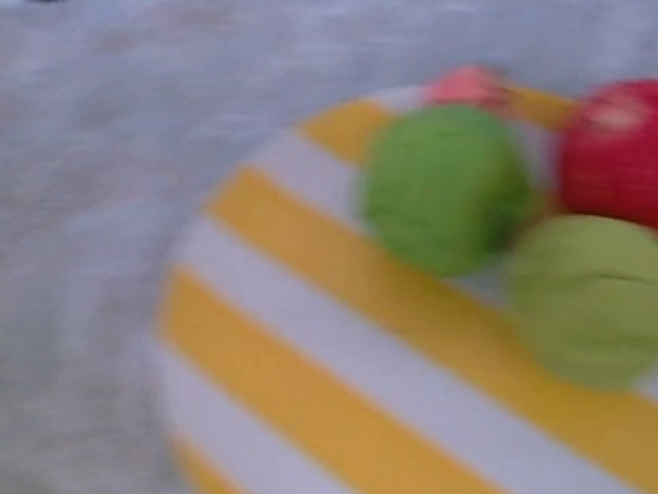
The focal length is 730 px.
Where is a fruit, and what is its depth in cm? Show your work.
Location: (526, 270)
Edge pixels: (588, 384), (650, 231)
Size in pixels = sqrt((650 - 588)**2 + (384 - 231)**2) = 165 px
Real size ~ 5.7 cm
Distance = focal length * real size / size in pixels = 730 * 5.7 / 165 = 25.2 cm
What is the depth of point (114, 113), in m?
0.437
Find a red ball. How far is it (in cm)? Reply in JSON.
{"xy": [638, 158], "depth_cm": 26.6}
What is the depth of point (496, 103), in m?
0.327
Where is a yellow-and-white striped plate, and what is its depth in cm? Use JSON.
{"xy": [395, 450], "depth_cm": 29.9}
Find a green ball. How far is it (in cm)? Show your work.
Location: (449, 188)
Edge pixels: (447, 105), (447, 276)
Size in pixels = 276 - 105 = 171 px
Real size ~ 6.8 cm
Distance = focal length * real size / size in pixels = 730 * 6.8 / 171 = 29.0 cm
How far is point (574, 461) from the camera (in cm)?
28.0
